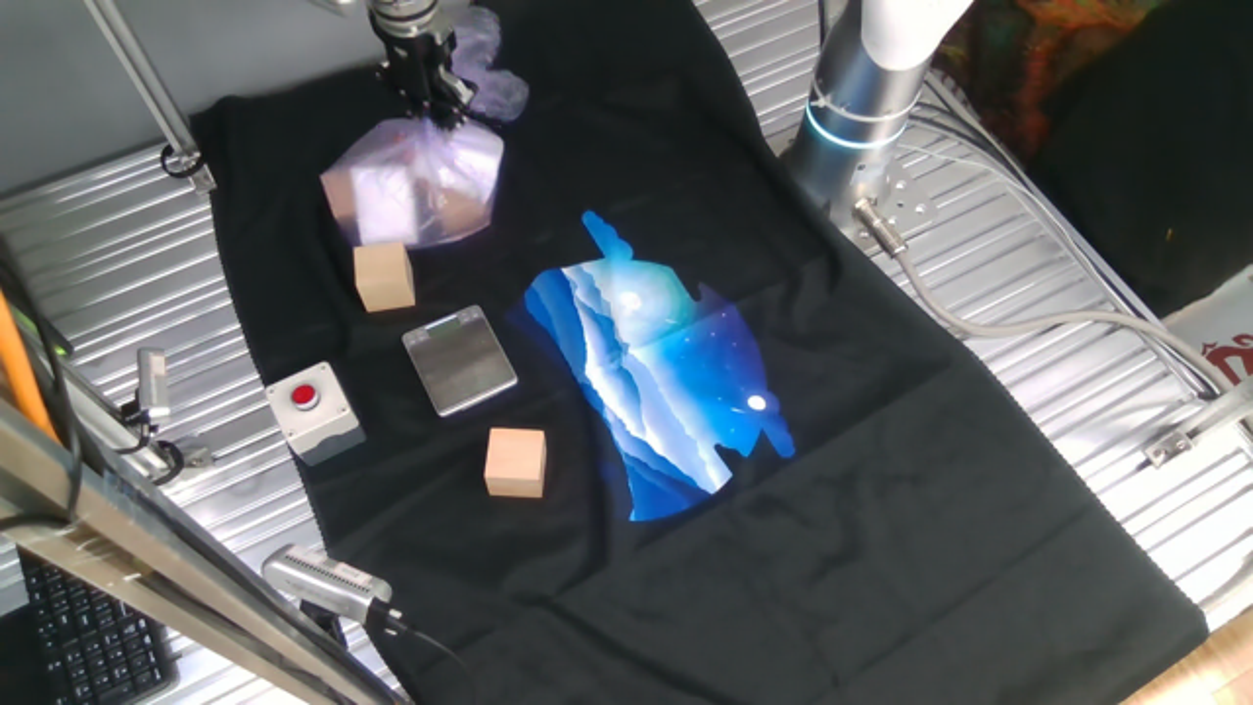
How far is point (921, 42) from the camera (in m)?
0.94
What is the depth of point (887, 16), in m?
0.90
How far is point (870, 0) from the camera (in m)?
0.90
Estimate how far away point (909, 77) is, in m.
0.99
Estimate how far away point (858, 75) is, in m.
0.99
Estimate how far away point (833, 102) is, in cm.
104.7
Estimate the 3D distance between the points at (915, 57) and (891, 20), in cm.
7.5
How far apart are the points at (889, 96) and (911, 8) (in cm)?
12.9
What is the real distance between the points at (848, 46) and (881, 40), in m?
0.05
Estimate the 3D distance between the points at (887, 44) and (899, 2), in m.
0.06
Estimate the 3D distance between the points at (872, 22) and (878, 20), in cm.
0.8
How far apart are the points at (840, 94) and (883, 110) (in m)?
0.05
